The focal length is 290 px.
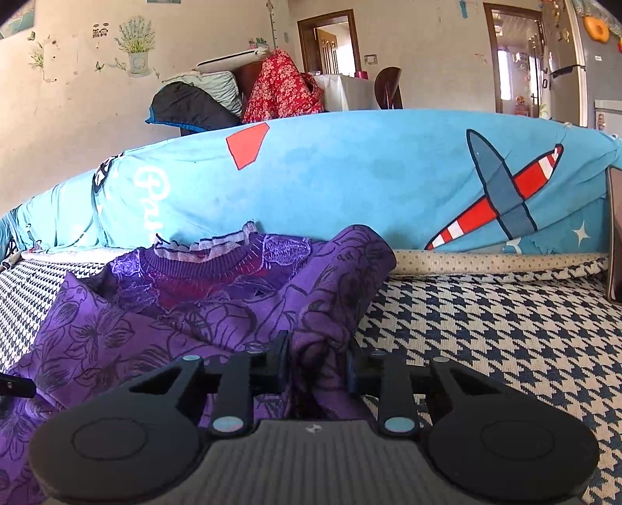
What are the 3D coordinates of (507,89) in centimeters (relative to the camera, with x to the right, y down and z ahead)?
(262.5, -225.4, 281.6)

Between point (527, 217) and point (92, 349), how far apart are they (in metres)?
0.477

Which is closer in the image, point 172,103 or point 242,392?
point 242,392

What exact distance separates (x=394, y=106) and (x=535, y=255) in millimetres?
1819

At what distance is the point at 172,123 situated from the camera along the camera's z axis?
1321 millimetres

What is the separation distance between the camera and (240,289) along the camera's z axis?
0.934 feet

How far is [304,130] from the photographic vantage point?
32.2 centimetres

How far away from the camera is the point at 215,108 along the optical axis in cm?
132.0

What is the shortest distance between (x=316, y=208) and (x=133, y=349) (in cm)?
24.1

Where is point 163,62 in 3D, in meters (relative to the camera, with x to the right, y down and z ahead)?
(-0.969, -1.277, 1.453)

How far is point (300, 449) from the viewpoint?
4.7cm

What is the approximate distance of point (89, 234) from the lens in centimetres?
48.2

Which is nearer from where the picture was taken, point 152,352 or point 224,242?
point 152,352

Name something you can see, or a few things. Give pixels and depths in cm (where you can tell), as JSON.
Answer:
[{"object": "dark panel", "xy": [617, 233]}, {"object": "red floral cloth", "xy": [280, 88], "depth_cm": 114.7}, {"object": "sofa stand heaped bedding", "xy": [194, 100], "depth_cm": 129.0}, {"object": "blue cover", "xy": [331, 182], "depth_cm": 31.9}]

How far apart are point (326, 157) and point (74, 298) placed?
358 mm

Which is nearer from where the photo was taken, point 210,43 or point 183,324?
point 183,324

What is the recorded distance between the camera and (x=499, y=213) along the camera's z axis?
0.265 meters

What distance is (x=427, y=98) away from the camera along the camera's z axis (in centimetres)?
308.3
